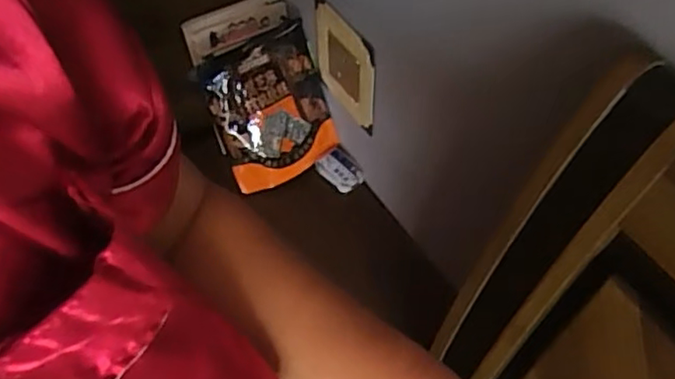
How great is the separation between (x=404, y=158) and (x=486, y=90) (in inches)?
10.46

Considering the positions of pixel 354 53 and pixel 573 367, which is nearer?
pixel 573 367

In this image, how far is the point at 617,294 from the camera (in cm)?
45.5

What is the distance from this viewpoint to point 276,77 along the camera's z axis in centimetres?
108.5

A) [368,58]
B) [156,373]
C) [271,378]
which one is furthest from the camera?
[368,58]

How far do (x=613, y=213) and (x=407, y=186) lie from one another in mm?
582

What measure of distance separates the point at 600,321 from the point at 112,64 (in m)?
0.416

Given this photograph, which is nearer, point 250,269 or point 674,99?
point 250,269

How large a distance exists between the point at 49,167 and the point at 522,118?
62.9 centimetres

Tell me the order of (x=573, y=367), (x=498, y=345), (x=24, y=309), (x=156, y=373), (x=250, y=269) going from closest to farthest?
1. (x=24, y=309)
2. (x=156, y=373)
3. (x=250, y=269)
4. (x=573, y=367)
5. (x=498, y=345)

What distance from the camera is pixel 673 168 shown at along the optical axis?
15.95 inches

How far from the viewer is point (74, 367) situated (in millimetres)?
177

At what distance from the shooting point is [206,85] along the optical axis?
1.035 m

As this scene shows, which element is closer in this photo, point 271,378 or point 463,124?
point 271,378

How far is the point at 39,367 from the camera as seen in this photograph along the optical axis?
6.53 inches

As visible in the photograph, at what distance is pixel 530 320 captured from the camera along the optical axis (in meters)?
0.535

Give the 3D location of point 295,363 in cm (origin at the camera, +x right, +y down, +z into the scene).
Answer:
(-2.3, 9.4, 32.9)

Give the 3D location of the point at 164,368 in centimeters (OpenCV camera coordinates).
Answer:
(-5.9, 6.1, 21.1)

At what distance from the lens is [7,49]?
0.508 ft

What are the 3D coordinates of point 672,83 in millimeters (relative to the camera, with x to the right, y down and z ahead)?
(250, -79, 441)

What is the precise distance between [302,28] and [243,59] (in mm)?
135

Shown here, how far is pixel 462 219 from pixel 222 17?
557mm

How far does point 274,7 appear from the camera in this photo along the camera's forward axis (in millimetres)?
1110
